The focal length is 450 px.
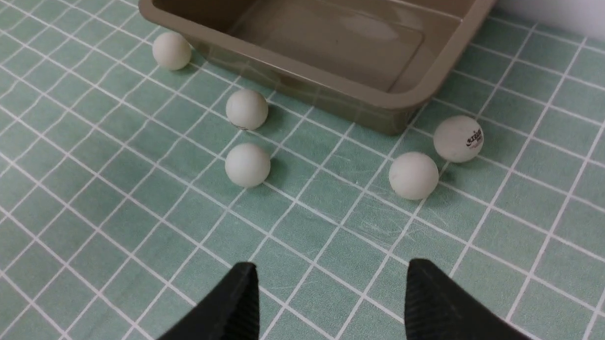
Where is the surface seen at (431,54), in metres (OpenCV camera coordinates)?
(0.103, -0.092, 0.356)

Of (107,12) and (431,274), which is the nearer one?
(431,274)

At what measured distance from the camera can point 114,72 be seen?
0.44 metres

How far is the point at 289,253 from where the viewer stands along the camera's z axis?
32.4 centimetres

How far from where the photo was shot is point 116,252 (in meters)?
0.36

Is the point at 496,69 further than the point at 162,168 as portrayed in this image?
No

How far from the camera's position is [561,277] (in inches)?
10.79

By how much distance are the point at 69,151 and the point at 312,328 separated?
10.76 inches

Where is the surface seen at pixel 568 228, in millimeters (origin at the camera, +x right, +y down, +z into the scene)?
(172, 38, 284)

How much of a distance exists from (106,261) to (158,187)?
0.07m

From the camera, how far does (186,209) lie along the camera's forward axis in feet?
1.18

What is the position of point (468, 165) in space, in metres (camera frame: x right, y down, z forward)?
(0.119, -0.003, 0.317)

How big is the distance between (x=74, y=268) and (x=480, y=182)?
0.32 metres

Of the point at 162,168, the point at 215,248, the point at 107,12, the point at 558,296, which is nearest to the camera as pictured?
the point at 558,296

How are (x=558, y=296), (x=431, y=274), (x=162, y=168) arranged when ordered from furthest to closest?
1. (x=162, y=168)
2. (x=558, y=296)
3. (x=431, y=274)

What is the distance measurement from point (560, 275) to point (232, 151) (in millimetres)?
242

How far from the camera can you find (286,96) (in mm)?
377

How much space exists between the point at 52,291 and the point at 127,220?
3.13 inches

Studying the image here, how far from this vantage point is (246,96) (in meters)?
0.37

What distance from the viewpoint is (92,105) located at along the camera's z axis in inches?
16.82

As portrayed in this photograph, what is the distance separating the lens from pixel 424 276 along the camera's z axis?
10.2cm

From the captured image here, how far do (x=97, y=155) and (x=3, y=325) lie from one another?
0.505 ft

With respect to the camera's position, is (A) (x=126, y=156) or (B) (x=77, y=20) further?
(B) (x=77, y=20)
